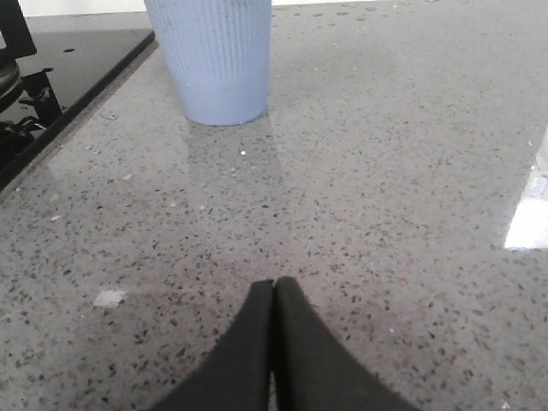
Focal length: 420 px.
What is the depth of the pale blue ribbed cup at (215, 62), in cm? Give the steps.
Physical size: about 6.2 cm
Opposite edges: (167, 62), (269, 62)
Size in the image = 269 - 167 = 102 px
Depth = focal length * physical size / size in the image = 420 * 6.2 / 102 = 25.5 cm
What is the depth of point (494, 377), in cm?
12.9
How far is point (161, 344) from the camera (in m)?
0.145
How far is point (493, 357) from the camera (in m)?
0.134
